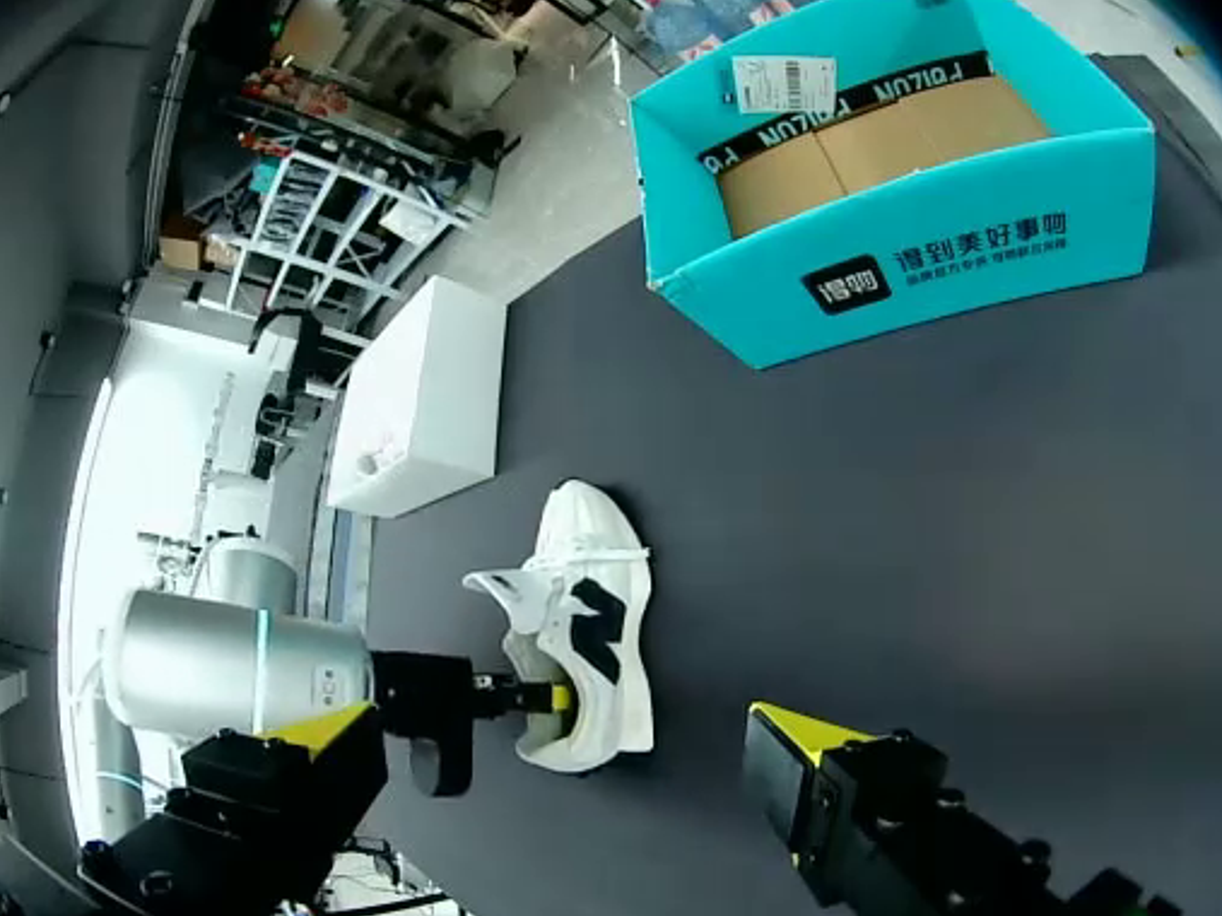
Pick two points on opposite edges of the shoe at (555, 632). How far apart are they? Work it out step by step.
True size ≈ 14.0 cm
Endpoints: (504, 649), (647, 603)
Size in the image = √((647 - 504)² + (649 - 603)²) = 150 px
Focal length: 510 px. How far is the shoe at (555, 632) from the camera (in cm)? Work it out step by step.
Distance from the camera = focal length · true size / size in the image = 510 · 14.0 / 150 = 47.6 cm
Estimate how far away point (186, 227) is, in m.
2.971
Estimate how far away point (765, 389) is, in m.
0.419
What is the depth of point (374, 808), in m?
0.908
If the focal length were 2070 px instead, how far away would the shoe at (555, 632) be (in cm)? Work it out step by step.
Distance from the camera = focal length · true size / size in the image = 2070 · 14.0 / 150 = 193.2 cm
